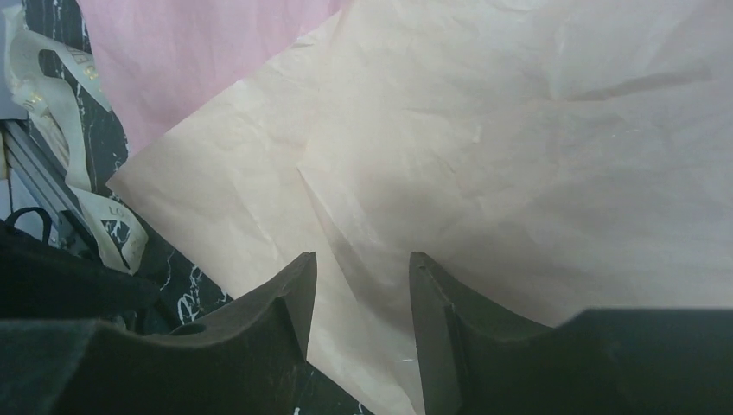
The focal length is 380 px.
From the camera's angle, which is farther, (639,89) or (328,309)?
(328,309)

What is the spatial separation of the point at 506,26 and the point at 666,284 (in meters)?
0.094

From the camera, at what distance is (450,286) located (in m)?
0.102

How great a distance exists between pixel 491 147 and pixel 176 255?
10.73 inches

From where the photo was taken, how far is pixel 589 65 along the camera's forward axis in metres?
0.115

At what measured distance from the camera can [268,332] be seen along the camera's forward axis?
7.7cm

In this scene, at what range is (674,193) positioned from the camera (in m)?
0.109

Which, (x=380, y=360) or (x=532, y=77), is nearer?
(x=532, y=77)

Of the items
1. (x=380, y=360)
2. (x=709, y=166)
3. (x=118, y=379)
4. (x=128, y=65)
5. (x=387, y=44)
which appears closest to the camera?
(x=118, y=379)

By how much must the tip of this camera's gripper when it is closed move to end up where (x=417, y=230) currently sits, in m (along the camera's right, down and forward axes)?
(0.022, -0.012, -0.001)

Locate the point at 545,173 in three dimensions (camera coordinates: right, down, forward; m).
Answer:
(0.059, -0.013, 0.124)

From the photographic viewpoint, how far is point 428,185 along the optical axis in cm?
14.3

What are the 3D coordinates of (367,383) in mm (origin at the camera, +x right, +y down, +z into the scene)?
(0, 86, 186)

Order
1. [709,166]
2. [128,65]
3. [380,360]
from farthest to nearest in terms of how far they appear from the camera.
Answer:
[128,65] > [380,360] > [709,166]

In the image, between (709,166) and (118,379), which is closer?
(118,379)

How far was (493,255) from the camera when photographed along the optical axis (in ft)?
0.440

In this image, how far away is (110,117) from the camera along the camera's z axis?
1.100 ft

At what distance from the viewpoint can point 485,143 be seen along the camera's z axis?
5.20 inches

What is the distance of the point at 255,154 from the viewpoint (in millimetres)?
191

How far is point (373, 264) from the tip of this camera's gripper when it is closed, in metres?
0.013

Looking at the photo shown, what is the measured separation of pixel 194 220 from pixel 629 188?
219 millimetres

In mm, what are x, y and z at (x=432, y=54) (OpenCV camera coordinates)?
(24, -58, 138)

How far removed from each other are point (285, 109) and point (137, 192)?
0.134 metres

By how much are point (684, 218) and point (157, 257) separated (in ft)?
1.164

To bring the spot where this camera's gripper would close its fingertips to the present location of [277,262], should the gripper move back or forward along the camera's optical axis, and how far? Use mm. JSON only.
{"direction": "forward", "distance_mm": 53}

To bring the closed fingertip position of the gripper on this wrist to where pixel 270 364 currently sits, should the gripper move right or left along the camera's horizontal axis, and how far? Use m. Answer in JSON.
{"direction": "left", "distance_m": 0.018}

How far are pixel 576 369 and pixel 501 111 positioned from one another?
107 millimetres
